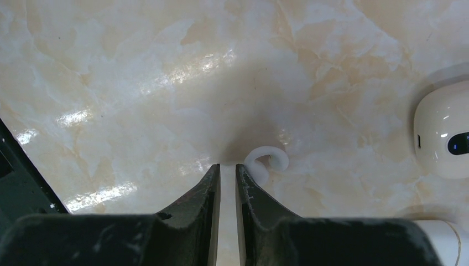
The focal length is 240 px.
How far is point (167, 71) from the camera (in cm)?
13.9
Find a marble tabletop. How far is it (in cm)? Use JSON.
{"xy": [138, 67], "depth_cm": 13.8}
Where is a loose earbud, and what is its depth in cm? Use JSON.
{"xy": [280, 160], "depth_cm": 15.5}
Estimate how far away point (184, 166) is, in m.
0.161
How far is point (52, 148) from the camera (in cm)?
16.2
